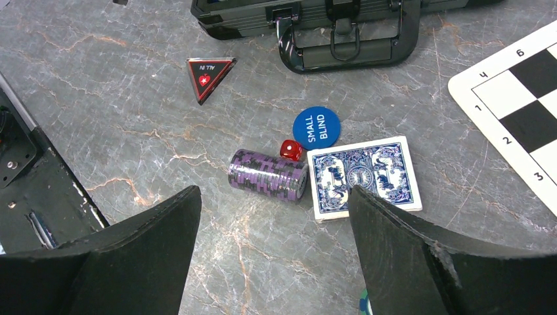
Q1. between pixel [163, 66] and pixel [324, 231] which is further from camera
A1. Pixel [163, 66]

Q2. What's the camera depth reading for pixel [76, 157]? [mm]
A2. 363 mm

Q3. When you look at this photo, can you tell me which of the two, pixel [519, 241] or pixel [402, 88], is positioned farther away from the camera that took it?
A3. Pixel [402, 88]

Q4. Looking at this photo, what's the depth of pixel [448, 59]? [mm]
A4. 281 mm

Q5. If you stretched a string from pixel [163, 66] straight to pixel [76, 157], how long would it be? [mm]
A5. 163 mm

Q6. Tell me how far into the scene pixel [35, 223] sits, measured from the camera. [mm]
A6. 343 mm

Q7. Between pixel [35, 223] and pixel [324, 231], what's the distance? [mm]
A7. 348 mm

